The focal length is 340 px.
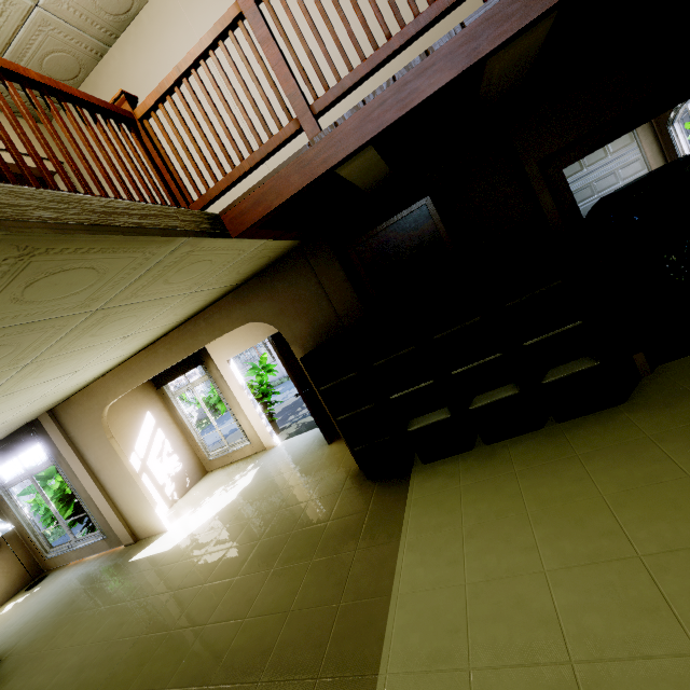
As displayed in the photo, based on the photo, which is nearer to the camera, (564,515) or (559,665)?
(559,665)

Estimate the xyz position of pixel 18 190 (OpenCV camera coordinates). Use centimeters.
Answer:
(-126, -60, 133)

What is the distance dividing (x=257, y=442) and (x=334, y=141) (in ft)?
21.9

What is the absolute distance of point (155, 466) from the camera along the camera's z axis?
23.7 ft

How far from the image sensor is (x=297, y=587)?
306 cm

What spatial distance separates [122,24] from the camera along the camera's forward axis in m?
3.77

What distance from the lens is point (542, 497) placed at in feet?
8.58

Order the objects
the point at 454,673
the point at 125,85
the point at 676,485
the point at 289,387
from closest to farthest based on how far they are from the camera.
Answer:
the point at 454,673, the point at 676,485, the point at 125,85, the point at 289,387

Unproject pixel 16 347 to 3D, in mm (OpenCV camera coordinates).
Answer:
(-2253, 18, 2367)

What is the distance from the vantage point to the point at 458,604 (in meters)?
2.18

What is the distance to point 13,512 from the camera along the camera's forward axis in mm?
7195

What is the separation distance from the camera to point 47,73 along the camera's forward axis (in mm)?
3855

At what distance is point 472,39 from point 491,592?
3188 millimetres

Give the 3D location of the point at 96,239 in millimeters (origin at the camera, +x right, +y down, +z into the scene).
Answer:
(-1149, -486, 1595)

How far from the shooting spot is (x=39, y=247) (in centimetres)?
142

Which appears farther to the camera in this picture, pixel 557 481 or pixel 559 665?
pixel 557 481

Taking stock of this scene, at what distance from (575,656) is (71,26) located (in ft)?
21.1

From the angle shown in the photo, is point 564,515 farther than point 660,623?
Yes

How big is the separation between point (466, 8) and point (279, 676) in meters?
5.40

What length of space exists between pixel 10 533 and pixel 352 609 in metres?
8.81

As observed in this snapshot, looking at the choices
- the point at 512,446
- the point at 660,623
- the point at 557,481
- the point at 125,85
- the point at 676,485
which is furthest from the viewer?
the point at 125,85

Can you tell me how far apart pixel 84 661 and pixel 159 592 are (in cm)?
81

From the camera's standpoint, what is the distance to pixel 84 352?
344cm
